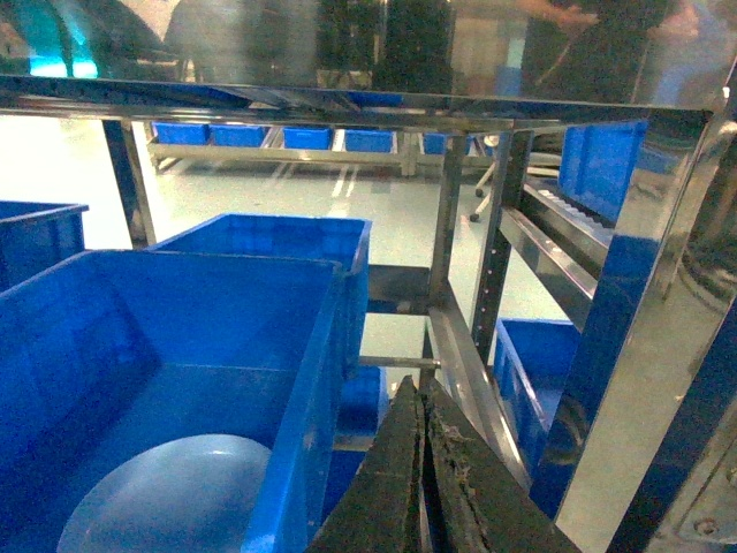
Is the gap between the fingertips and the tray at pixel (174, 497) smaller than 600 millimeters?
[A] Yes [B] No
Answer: A
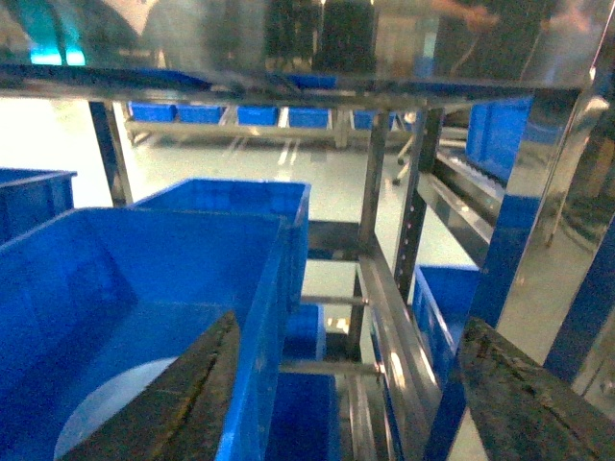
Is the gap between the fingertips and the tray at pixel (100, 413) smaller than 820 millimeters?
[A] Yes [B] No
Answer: A
